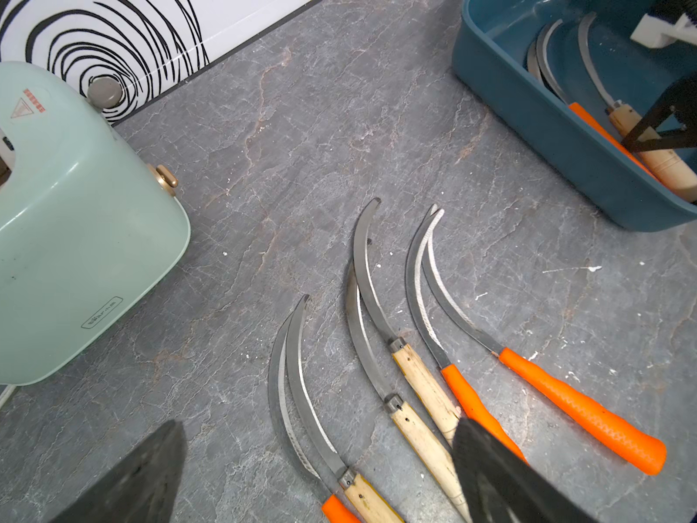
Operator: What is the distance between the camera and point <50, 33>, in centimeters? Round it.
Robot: 29 cm
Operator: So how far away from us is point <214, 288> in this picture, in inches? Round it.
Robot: 12 in
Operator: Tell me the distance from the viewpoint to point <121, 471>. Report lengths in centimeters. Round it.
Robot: 6 cm
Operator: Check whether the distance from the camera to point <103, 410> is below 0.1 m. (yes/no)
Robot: no
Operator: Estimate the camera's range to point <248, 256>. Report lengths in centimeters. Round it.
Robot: 33 cm
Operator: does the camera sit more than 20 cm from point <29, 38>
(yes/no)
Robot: yes
